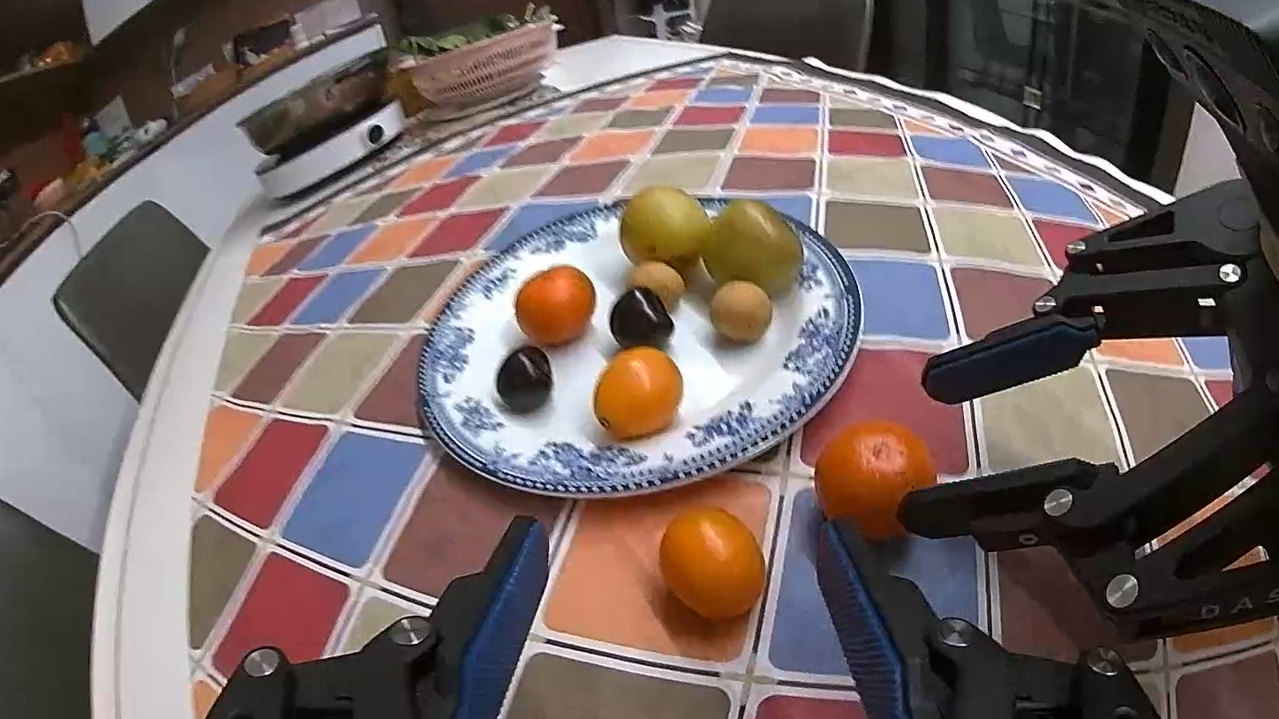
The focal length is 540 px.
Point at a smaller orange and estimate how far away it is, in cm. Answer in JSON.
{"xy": [712, 564], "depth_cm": 14.7}
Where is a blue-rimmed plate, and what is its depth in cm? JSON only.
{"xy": [821, 354], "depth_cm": 21.8}
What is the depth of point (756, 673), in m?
0.14
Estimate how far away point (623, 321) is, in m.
0.23
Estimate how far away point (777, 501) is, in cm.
18.7
